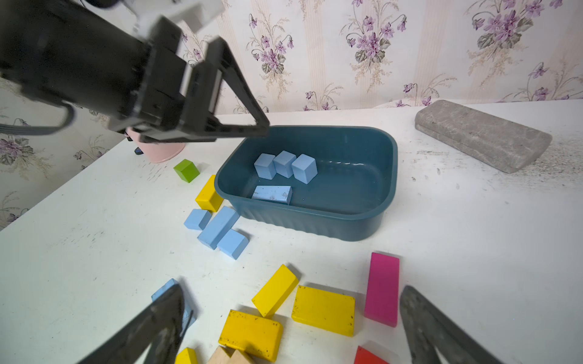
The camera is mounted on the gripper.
[request] What distance separates the spot at (392, 336) from the camera in millimetres?
[reply] 191 millimeters.
[request] Find the depth of the yellow blocks seen at (323, 310). Give it in millimetres.
[reply] 204 millimeters.
[request] How far off is the spot at (414, 210) from whoever took this picture in millimetres?
[reply] 276 millimeters.
[request] Let me know the depth of the pink block seen at (382, 288). Give it in millimetres.
[reply] 208 millimeters.
[request] What's the depth of the spot at (351, 205) in this frame in millimetres?
[reply] 299 millimeters.
[request] Which of the spot at (339, 265) and the spot at (467, 171) is at the greater distance from the camera?
[reply] The spot at (467, 171).
